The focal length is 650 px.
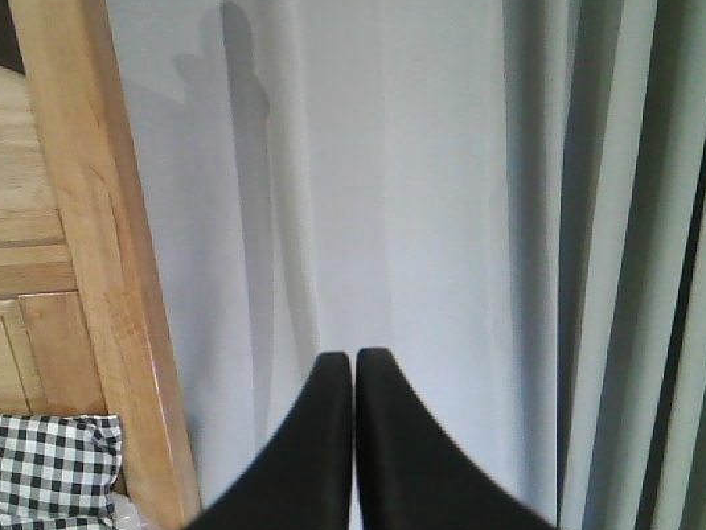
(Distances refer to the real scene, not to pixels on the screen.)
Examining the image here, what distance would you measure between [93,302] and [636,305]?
0.681 m

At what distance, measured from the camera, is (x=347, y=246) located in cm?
71.6

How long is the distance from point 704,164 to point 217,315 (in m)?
0.605

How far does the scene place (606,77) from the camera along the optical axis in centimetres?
74.5

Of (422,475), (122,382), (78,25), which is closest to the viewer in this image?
(422,475)

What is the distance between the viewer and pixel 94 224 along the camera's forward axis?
610mm

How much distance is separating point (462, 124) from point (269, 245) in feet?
0.845

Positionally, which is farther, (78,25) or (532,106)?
(532,106)

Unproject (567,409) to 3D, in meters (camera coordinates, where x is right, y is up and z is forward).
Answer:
(0.299, -0.200, 0.933)

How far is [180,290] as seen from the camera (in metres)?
0.775

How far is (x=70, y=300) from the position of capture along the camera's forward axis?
65.3 centimetres

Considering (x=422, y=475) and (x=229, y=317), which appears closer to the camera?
(x=422, y=475)

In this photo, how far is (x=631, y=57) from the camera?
28.77 inches

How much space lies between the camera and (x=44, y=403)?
70.1 centimetres

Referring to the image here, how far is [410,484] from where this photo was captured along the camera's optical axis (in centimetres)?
7.7

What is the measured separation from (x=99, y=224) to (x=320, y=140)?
22.8cm

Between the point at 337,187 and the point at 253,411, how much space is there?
309mm

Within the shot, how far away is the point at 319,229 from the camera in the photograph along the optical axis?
0.687 m

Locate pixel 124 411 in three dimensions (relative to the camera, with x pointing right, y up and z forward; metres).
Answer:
(-0.236, -0.152, 0.691)

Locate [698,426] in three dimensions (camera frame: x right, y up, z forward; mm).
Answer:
(471, -219, 919)

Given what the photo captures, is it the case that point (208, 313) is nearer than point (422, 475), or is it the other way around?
point (422, 475)

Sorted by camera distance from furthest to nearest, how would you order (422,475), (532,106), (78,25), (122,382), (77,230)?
(532,106), (122,382), (77,230), (78,25), (422,475)
